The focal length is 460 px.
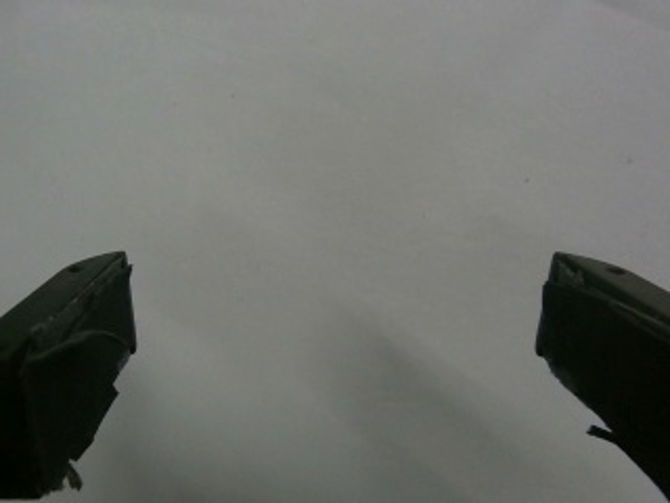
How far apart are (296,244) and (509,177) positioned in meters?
0.081

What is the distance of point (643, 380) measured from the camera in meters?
0.072

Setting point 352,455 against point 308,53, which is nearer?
point 352,455

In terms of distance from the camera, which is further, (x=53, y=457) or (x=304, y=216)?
(x=304, y=216)

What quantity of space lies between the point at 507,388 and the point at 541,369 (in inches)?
0.48

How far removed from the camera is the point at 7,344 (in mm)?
57

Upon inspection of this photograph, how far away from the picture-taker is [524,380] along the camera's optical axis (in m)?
0.143

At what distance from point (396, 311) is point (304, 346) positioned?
0.032 meters

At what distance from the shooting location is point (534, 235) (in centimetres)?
16.1

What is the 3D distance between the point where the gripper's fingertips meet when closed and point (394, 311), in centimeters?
4.5

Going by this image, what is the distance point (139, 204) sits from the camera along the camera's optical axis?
16.2 cm

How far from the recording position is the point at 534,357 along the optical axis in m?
0.146

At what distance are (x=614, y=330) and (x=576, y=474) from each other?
80 millimetres

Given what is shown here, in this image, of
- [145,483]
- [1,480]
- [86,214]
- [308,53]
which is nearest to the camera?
[1,480]

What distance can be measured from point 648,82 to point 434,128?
0.085m

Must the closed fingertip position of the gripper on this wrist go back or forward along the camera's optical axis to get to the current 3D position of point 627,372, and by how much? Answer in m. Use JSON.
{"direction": "back", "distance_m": 0.038}

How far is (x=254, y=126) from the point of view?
0.574 ft

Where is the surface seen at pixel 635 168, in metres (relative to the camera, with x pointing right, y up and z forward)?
(0.107, 0.030, 0.172)

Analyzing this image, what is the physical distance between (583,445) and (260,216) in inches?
4.78

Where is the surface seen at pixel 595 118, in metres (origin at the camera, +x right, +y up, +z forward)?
(0.097, 0.050, 0.180)

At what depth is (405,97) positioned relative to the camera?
0.596 ft

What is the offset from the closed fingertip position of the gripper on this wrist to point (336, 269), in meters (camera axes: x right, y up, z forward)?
(0.002, 0.000, 0.042)

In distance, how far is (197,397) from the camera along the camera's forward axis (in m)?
0.138

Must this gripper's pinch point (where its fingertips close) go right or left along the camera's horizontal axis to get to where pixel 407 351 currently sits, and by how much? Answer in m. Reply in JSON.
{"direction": "right", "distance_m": 0.024}

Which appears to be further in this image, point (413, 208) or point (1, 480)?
point (413, 208)

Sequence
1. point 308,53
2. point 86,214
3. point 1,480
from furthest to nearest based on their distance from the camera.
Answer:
point 308,53 → point 86,214 → point 1,480

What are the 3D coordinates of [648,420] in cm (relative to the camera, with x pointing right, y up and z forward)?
(4.6, -2.5, 7.1)
